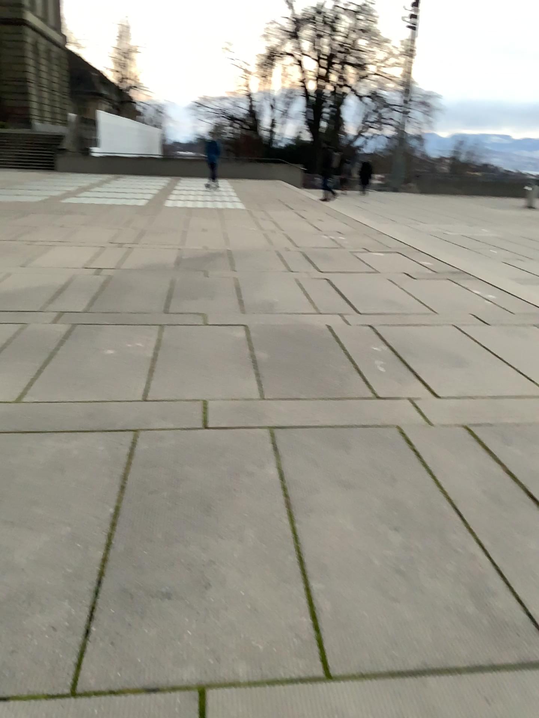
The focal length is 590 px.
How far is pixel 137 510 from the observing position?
8.36ft

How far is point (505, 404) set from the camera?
12.4 feet

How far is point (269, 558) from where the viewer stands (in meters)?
2.28

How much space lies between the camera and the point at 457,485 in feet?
9.31

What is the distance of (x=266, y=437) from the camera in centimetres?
327

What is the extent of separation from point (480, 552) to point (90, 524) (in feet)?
5.18

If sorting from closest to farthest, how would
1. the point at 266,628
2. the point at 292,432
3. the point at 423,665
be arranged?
the point at 423,665, the point at 266,628, the point at 292,432

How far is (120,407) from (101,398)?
18cm

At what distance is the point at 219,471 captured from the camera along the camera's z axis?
2900mm

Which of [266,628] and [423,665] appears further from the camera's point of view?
[266,628]

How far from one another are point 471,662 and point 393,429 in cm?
165

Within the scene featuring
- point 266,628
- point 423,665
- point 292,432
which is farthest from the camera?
point 292,432

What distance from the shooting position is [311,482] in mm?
2826

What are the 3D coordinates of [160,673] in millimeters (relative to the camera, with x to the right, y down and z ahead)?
(-322, 957, 1768)

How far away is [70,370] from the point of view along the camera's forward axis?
4.08m

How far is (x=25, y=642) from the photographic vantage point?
6.11 feet

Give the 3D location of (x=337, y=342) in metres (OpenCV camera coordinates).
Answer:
(0.55, -0.07, 4.79)

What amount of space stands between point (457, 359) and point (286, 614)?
3003 mm

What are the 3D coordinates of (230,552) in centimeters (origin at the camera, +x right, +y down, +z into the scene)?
(-15, 78, 231)

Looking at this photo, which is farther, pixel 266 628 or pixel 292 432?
pixel 292 432

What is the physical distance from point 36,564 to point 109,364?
2.11 meters

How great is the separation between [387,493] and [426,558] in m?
0.46
